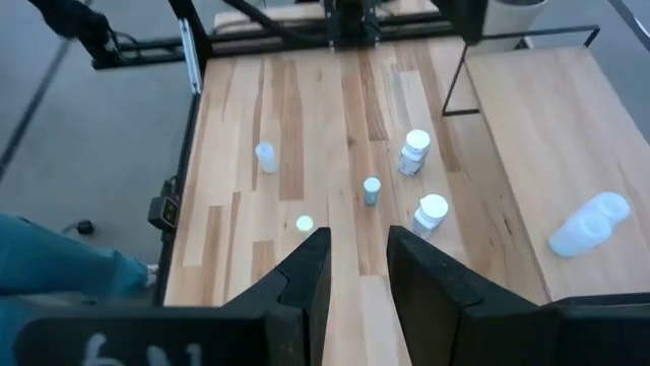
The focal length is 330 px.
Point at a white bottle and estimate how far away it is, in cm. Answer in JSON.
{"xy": [418, 140], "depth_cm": 54.9}
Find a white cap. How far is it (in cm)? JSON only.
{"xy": [434, 204], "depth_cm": 49.2}
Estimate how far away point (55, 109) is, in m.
2.060
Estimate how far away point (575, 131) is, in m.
0.457
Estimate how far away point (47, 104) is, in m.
2.094
